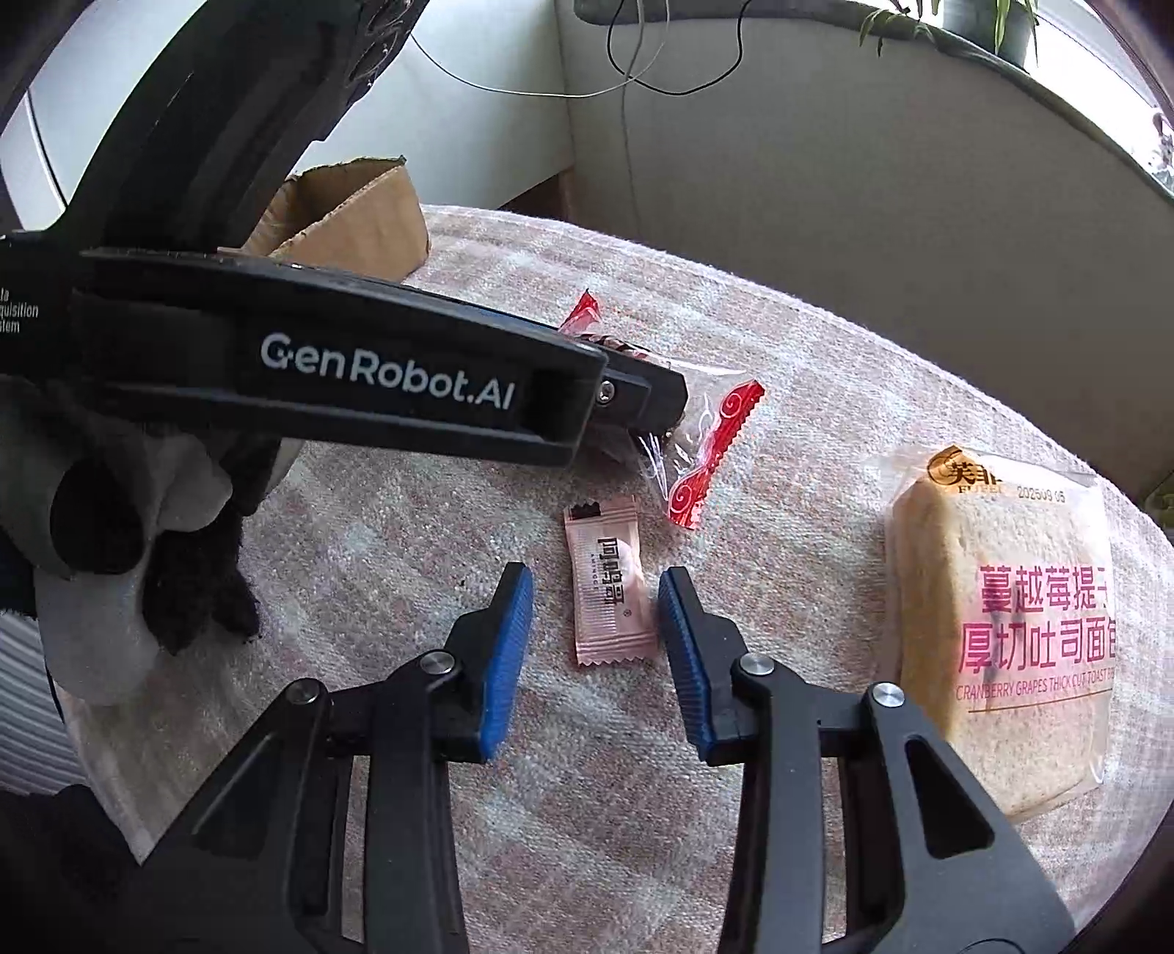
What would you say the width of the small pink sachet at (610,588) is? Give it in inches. Roughly 0.8in.
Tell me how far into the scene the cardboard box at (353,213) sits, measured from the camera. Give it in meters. Roughly 0.171m.
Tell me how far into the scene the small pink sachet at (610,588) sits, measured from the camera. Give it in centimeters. Roughly 12.4cm.
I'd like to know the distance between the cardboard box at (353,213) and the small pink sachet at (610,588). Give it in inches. Roughly 7.9in.
